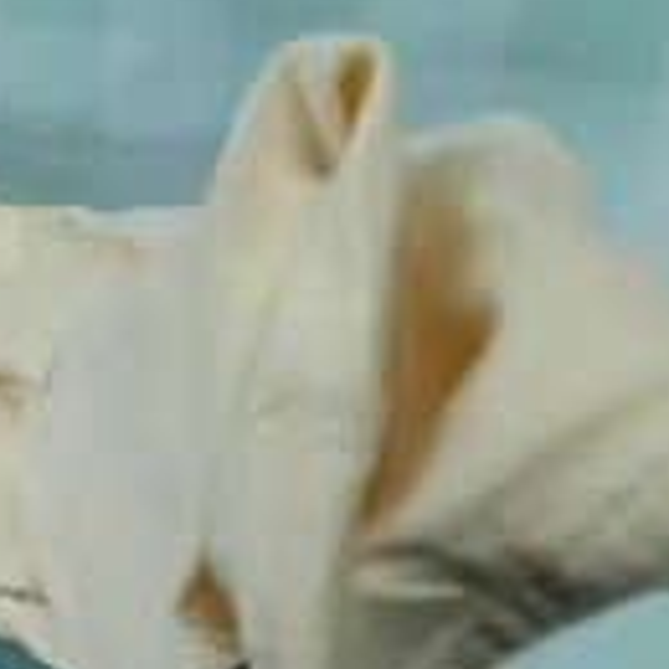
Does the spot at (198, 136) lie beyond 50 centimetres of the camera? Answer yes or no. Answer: no
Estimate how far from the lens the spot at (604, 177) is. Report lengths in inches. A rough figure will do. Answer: roughly 12 inches
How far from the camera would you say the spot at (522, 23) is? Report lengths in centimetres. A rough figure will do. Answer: roughly 31 centimetres
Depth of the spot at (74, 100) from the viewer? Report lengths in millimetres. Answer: roughly 361 millimetres
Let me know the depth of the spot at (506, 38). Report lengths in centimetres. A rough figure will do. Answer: roughly 31 centimetres
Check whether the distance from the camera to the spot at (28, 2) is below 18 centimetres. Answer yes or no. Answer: no
